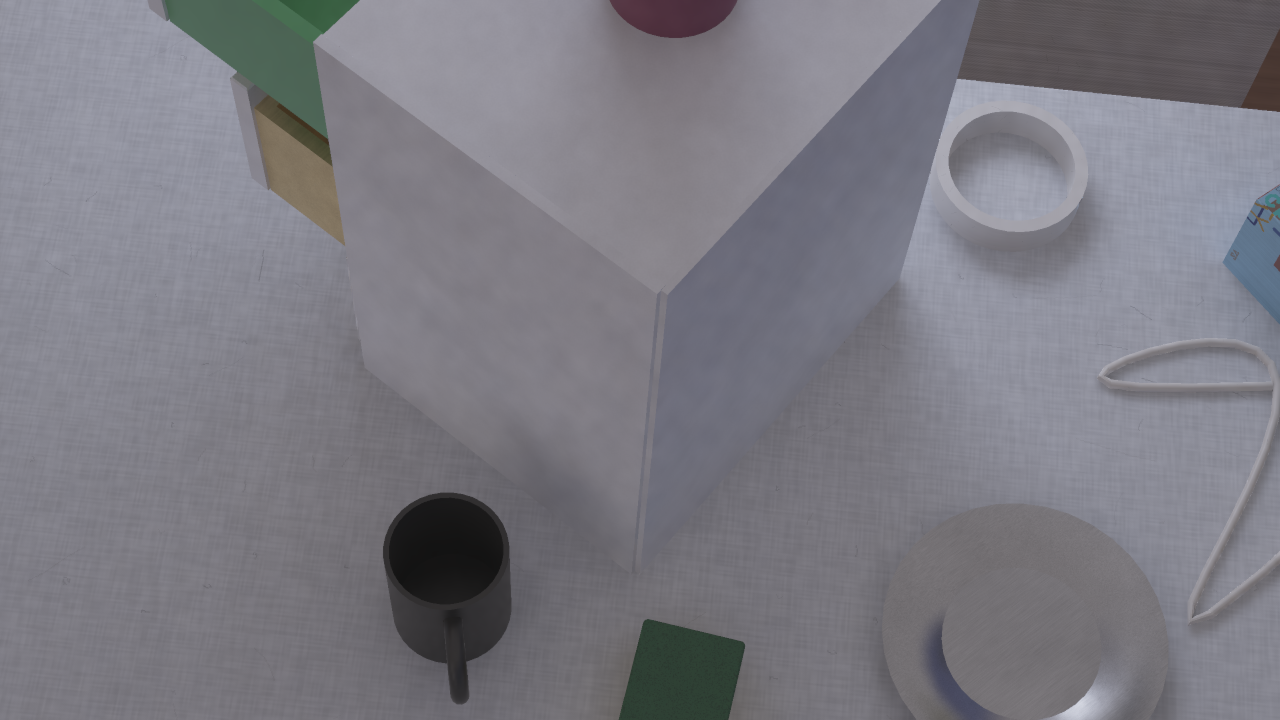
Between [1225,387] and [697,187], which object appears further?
[1225,387]

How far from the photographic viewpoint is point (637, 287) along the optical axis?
0.99 meters

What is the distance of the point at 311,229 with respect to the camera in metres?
1.37

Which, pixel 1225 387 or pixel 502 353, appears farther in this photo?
pixel 1225 387

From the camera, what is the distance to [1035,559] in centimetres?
128.5

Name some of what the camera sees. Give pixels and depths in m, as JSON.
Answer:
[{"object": "mug", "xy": [449, 569], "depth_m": 1.273}]

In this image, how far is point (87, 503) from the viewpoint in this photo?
1286 millimetres

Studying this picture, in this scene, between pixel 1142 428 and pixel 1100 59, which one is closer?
pixel 1142 428

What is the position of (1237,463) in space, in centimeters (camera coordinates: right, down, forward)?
(34.2, 5.9, 132.3)

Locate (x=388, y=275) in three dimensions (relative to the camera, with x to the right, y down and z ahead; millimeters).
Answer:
(-129, -43, 1191)

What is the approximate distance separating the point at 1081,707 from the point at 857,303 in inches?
10.10

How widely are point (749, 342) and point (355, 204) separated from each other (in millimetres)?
208

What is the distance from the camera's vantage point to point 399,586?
1.18m

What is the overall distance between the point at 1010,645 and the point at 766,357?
21.5 cm

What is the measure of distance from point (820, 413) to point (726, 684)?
0.18 metres

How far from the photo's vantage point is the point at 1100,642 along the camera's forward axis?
4.158ft

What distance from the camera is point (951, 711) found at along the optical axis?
123.9 centimetres

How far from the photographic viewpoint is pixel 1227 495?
1.31 metres
